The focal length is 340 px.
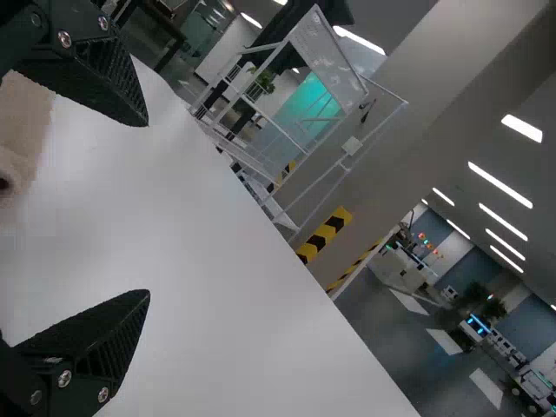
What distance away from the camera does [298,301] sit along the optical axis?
1.503ft

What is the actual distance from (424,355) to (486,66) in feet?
11.94

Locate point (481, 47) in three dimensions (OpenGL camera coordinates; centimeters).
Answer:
(127.7, 102.1, -216.8)

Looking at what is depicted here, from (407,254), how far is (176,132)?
7902 millimetres

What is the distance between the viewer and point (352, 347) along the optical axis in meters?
0.46

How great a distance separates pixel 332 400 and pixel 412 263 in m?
7.97

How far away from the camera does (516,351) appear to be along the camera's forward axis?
7.92 m

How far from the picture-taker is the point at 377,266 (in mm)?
6993

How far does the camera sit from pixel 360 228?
8.537 feet

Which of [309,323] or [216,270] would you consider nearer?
[216,270]

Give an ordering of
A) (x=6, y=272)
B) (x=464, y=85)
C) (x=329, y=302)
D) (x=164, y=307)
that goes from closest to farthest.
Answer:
(x=6, y=272) → (x=164, y=307) → (x=329, y=302) → (x=464, y=85)

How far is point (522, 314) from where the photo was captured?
8.04 meters

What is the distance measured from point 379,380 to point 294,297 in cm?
15.0

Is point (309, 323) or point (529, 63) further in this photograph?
point (529, 63)

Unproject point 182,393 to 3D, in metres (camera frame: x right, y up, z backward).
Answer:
(-0.062, -0.117, -0.212)

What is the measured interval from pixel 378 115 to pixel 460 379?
4.35 m

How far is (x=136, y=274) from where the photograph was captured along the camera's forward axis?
0.27m

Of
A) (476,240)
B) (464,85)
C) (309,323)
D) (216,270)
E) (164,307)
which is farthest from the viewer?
(476,240)

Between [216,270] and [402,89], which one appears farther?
[402,89]

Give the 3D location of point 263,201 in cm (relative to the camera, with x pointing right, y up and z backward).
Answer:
(-12.0, 3.0, -225.3)

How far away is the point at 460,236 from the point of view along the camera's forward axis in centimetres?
776.7

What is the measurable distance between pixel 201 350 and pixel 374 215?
97.50 inches

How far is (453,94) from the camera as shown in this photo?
218.0 centimetres
